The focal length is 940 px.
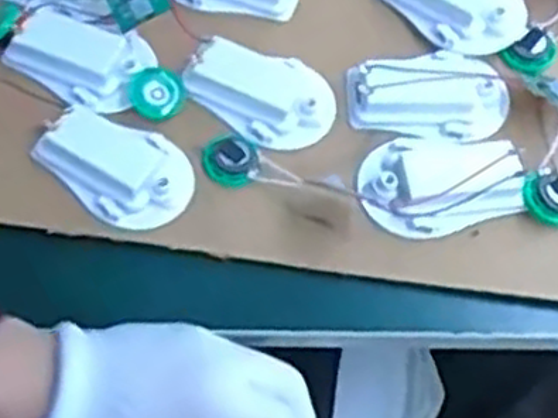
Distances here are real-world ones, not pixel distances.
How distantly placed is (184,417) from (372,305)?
0.411 feet

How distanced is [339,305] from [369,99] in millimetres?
107

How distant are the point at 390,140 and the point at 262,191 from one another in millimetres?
70

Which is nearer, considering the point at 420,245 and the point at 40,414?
the point at 40,414

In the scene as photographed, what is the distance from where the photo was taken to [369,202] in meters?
0.457

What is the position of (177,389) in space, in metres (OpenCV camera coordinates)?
(-0.039, 0.069, 0.360)

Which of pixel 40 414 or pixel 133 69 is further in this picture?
pixel 133 69

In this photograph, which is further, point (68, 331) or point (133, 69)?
point (133, 69)

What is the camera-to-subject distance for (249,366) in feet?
1.246

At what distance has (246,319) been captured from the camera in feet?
1.438

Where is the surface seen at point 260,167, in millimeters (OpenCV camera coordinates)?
(-9, -21, 462)

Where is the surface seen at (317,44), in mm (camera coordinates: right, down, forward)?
(21, -93, 531)

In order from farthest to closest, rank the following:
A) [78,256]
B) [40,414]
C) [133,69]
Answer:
[133,69] > [78,256] > [40,414]

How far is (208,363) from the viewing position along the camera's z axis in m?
0.367

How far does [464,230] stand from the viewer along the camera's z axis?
46.1 cm

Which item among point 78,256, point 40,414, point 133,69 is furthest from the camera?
point 133,69

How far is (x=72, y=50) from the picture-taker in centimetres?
47.4

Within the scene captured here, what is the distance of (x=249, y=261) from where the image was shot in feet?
1.481

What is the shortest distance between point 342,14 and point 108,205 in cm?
18.0

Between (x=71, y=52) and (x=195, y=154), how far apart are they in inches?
3.33

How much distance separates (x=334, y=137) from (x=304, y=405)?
0.149 meters

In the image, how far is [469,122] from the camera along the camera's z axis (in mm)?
483

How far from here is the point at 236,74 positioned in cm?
48.1
